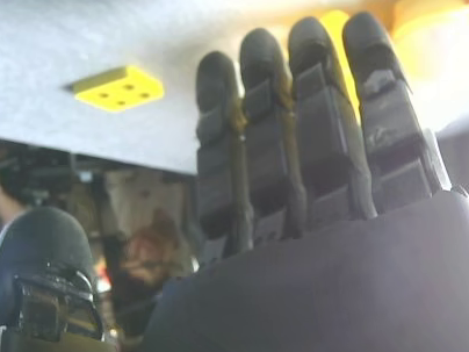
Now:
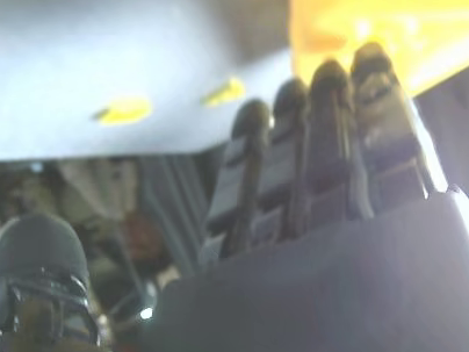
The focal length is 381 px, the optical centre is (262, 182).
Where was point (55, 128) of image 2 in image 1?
[170, 141]
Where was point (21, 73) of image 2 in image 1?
[179, 100]
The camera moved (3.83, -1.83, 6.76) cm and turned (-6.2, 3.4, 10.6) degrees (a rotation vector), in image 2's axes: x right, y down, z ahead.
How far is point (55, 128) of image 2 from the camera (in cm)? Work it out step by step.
Same point in image 1: (170, 141)
Lens distortion: small
Corrected for the turn = (170, 141) rotated by (6.2, -3.4, -10.6) degrees = (134, 118)
Disparity in x = 134 - 55 = 79 px
Pixels from centre = 134 - 262 = -128 px
Depth = (focal length · move right - pixels from centre · move ahead) / disparity = (381 · 3.83 - (-128) · 6.76) / 79 = (1459.23 - (-865.28)) / 79 = 2324.51 / 79 = 29.4 cm
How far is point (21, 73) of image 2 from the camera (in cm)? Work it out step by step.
Same point in image 1: (179, 100)
Lens distortion: small
Corrected for the turn = (179, 100) rotated by (6.2, -3.4, -10.6) degrees = (134, 74)
Disparity in x = 134 - 21 = 113 px
Pixels from centre = 134 - 262 = -128 px
Depth = (focal length · move right - pixels from centre · move ahead) / disparity = (381 · 3.83 - (-128) · 6.76) / 113 = (1459.23 - (-865.28)) / 113 = 2324.51 / 113 = 20.6 cm
